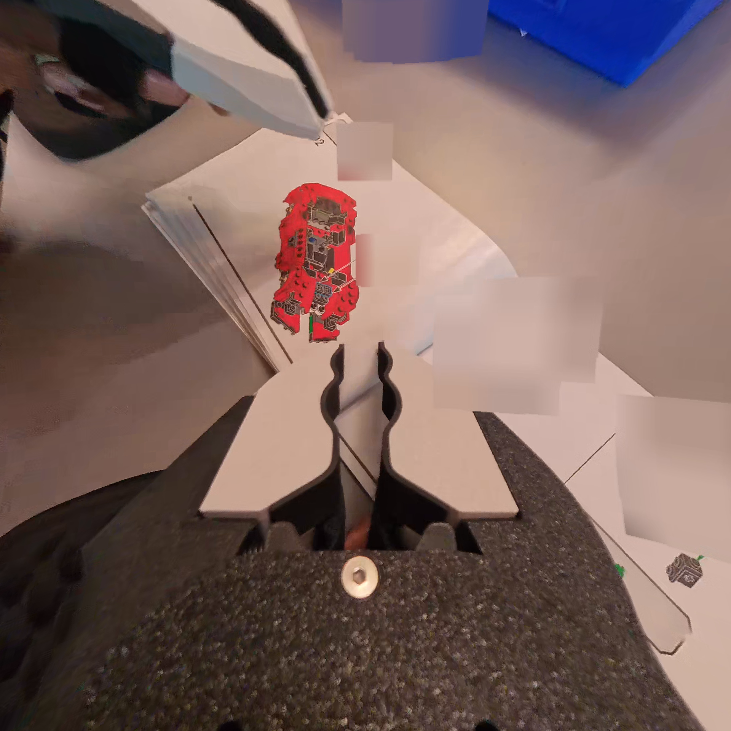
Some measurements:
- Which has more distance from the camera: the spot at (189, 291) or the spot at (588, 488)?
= spot at (189, 291)
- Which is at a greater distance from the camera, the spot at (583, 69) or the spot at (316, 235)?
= spot at (583, 69)
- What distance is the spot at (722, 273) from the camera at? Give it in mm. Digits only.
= 156
